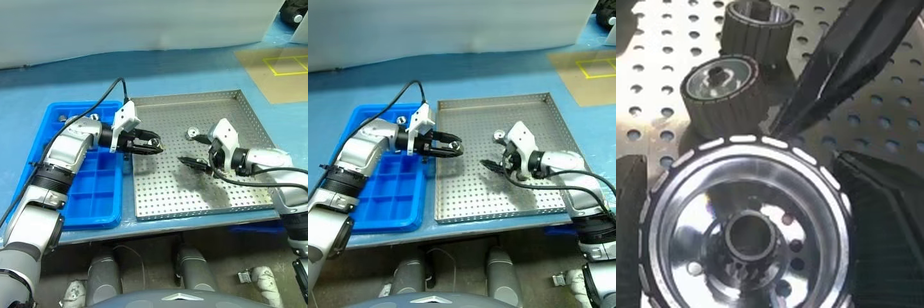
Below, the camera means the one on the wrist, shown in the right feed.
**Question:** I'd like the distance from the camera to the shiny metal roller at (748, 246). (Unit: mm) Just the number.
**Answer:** 93

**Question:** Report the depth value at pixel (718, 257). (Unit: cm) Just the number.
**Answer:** 9.5

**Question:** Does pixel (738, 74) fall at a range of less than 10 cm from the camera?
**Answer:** No

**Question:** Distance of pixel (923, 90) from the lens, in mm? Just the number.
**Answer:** 296

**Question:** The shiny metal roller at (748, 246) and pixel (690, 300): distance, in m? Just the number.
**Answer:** 0.014

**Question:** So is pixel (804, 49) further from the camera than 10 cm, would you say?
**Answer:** Yes

